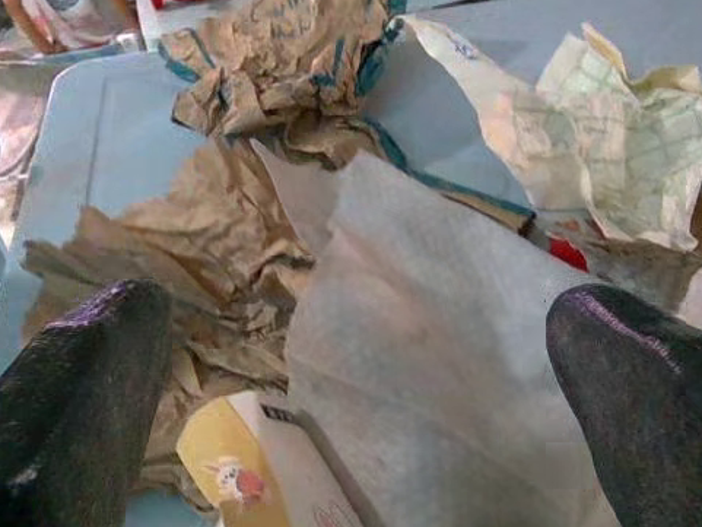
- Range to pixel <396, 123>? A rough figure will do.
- 28 centimetres
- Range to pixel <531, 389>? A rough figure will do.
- 14 centimetres
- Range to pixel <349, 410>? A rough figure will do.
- 13 centimetres
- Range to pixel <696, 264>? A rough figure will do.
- 17 centimetres
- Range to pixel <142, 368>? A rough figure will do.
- 9 centimetres
